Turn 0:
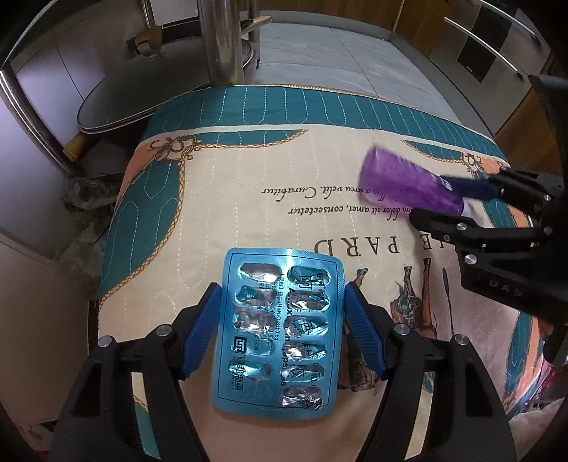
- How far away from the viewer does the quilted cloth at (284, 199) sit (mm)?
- 145 mm.
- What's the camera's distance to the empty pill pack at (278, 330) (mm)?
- 104 mm.
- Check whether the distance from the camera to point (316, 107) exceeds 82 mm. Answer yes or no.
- Yes.
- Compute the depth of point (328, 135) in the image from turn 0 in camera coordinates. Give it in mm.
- 168 mm.
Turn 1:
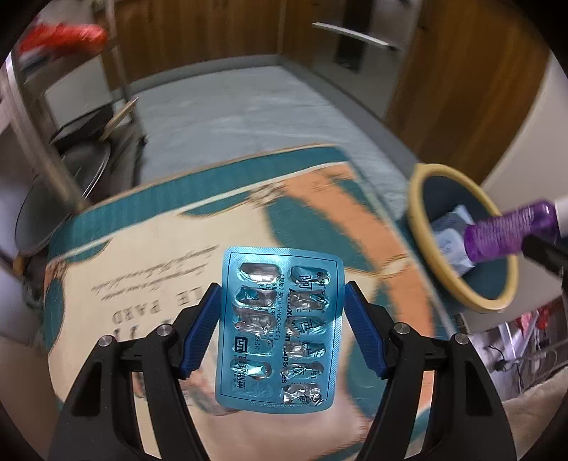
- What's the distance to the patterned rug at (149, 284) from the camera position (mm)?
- 196 mm.
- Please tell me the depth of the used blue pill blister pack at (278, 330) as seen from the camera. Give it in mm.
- 104 mm.
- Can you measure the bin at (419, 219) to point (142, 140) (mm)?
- 892 mm.
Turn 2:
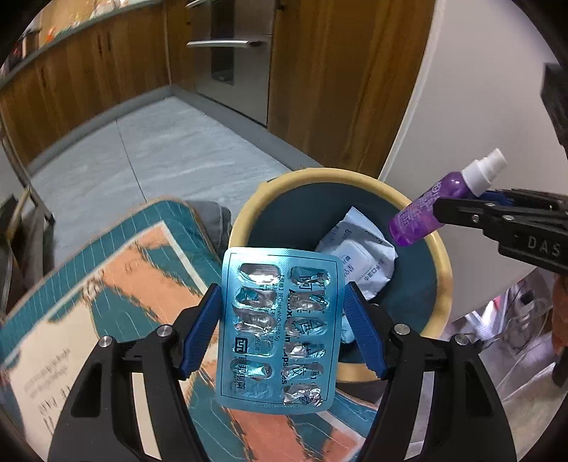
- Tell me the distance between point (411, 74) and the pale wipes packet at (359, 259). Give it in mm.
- 346 mm.
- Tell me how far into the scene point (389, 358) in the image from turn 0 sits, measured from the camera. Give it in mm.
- 62 mm.
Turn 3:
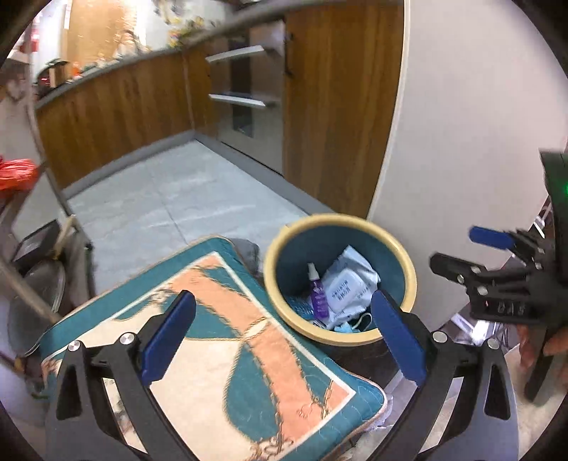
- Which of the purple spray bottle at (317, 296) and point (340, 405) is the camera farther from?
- The purple spray bottle at (317, 296).
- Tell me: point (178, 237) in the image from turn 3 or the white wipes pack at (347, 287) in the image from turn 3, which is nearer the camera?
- The white wipes pack at (347, 287) in the image from turn 3.
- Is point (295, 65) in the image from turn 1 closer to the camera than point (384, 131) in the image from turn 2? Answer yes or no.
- No.
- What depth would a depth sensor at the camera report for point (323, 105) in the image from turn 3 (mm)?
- 532 mm.
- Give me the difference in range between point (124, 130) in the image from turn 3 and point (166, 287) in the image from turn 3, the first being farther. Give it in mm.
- 756 mm.
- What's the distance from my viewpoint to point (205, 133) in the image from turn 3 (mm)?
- 1295 mm.
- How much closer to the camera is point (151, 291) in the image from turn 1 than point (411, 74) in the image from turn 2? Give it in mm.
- 65 mm.
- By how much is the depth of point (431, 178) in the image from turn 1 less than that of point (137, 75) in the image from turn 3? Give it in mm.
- 620 mm.
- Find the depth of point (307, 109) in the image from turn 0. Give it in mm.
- 177 mm.
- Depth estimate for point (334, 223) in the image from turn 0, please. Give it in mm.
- 141 mm.
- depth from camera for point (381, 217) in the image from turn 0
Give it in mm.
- 145 mm.
